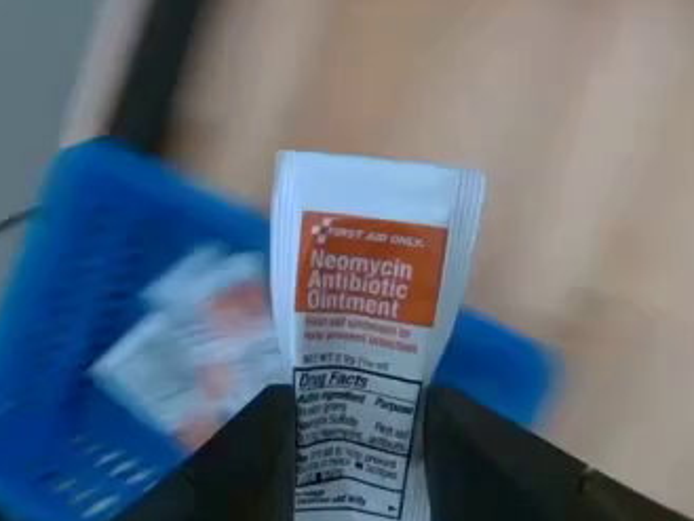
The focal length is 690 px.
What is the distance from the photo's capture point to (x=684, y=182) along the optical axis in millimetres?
224

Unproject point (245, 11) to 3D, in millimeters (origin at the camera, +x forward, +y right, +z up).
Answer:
(253, -38, 91)

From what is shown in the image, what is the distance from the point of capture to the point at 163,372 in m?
0.243

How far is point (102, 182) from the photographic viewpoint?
0.671ft

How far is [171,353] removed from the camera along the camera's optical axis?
243mm

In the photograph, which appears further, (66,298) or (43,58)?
(43,58)

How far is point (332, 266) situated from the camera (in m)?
0.100

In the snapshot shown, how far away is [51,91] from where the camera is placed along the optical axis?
1.205 m

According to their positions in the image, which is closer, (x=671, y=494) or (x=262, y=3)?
(x=671, y=494)

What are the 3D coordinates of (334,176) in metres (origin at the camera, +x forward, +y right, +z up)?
(0.099, -0.002, 0.012)

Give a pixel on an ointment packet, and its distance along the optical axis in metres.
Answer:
(372,346), 0.102 metres

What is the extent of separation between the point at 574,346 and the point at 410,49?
115 mm

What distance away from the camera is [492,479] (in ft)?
0.251

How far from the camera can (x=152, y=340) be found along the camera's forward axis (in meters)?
0.245

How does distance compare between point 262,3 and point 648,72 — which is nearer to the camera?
point 648,72

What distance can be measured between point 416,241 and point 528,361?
0.086 meters
